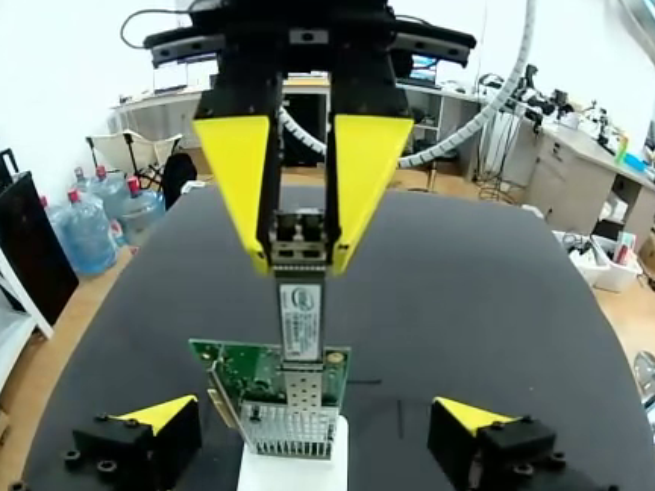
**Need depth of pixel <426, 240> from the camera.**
~44.0 centimeters.

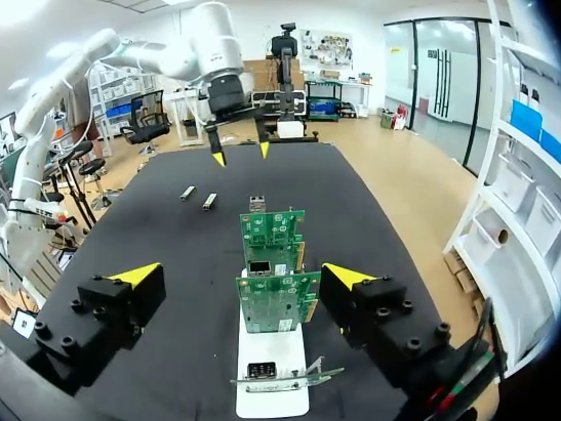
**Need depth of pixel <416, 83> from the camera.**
~295.8 centimeters.

